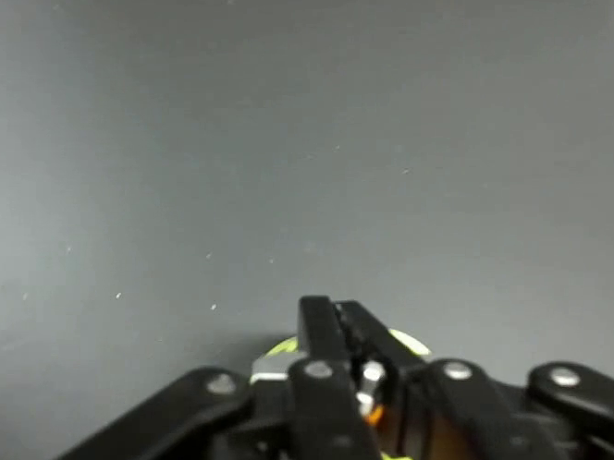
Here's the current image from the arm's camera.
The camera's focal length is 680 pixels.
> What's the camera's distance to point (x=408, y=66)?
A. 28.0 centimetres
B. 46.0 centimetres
B
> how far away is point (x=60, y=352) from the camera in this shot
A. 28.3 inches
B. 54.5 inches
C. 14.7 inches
C
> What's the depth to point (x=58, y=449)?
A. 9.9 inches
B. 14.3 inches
B
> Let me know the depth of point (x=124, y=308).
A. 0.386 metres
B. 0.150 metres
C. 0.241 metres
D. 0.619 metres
A
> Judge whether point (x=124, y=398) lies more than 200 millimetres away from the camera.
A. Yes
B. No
A
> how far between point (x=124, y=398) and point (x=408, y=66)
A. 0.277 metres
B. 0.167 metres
A
